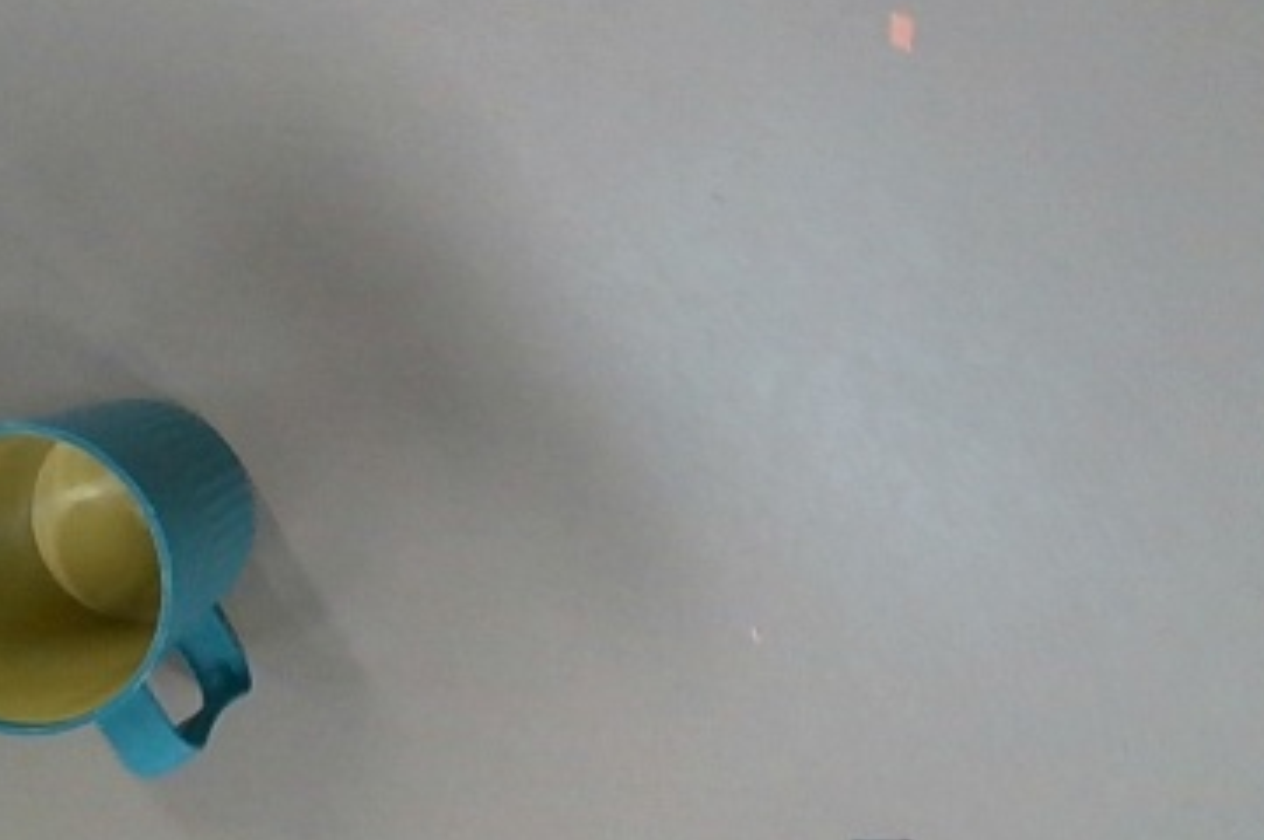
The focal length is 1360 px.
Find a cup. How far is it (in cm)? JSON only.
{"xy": [61, 554], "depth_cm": 43.8}
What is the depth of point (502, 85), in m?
0.42
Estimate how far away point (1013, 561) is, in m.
0.42
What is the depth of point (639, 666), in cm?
43.5
